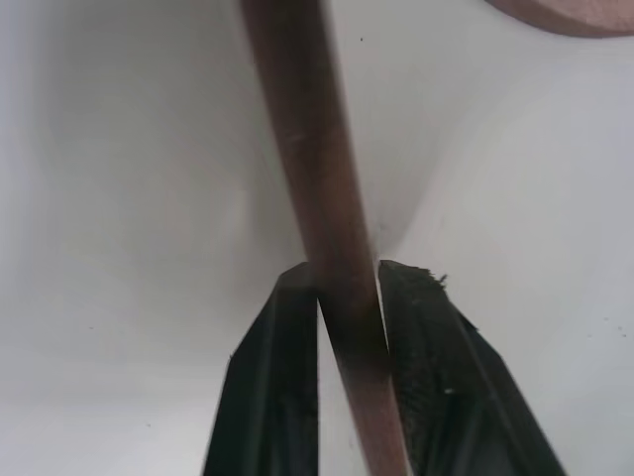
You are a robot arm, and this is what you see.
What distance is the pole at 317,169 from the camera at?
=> 7.1 cm.
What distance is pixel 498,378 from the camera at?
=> 6.2 cm.
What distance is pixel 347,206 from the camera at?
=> 7.7 cm.
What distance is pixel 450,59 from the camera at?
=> 10.0 cm.
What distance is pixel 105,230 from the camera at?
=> 10.3 cm.
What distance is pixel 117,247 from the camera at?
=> 10.6 cm.
